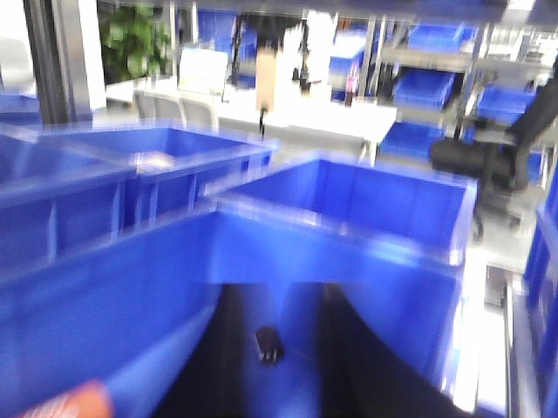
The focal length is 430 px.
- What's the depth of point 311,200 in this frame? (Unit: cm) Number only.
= 95.3
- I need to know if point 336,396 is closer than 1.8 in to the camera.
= no
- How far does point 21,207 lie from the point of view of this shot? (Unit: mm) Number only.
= 485
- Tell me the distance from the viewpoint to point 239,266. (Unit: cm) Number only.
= 57.5
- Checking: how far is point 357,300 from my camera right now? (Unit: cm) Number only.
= 51.5
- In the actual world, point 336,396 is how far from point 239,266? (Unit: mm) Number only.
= 504
